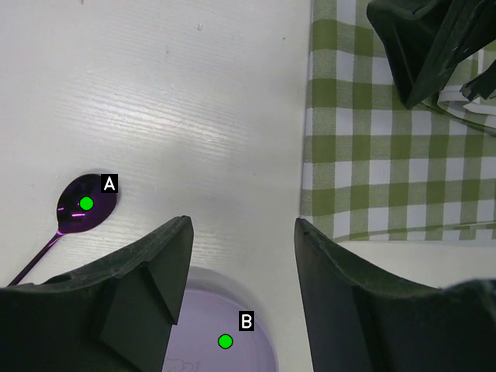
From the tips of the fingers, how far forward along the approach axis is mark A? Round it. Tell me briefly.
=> Approx. 2 in.
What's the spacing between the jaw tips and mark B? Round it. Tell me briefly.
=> roughly 8 in
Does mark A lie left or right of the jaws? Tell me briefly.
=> Left, that's it.
